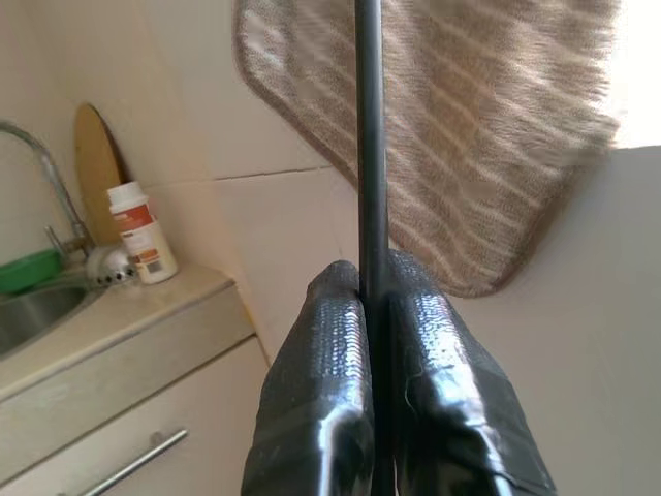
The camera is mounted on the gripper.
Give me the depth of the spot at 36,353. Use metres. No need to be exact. 0.42 metres.
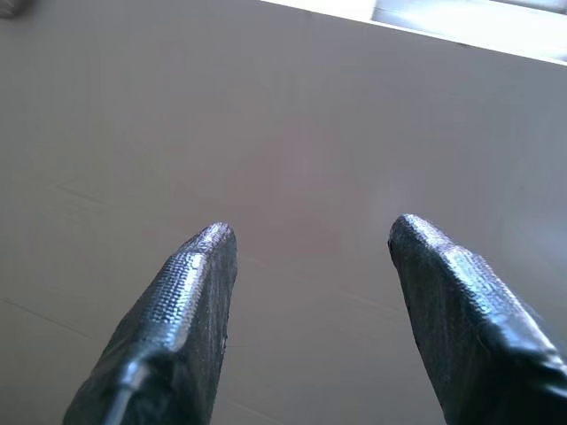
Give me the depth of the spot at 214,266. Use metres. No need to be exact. 0.08 metres.
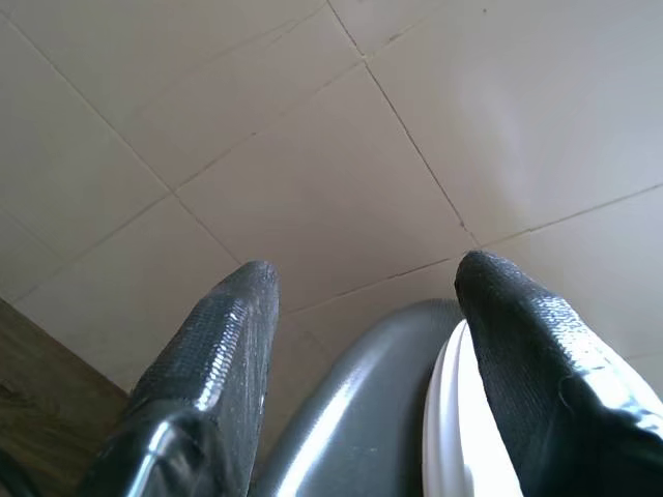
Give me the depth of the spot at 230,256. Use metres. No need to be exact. 0.47 metres.
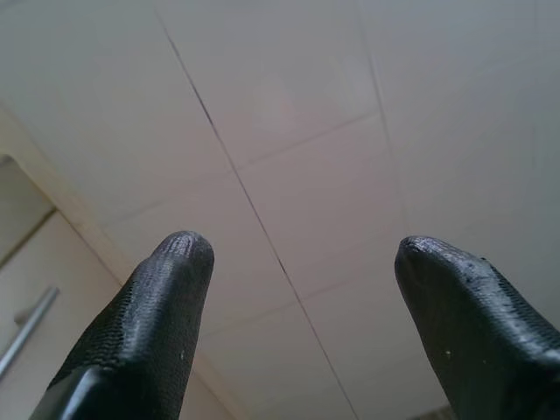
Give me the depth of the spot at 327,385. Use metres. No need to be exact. 0.77 metres.
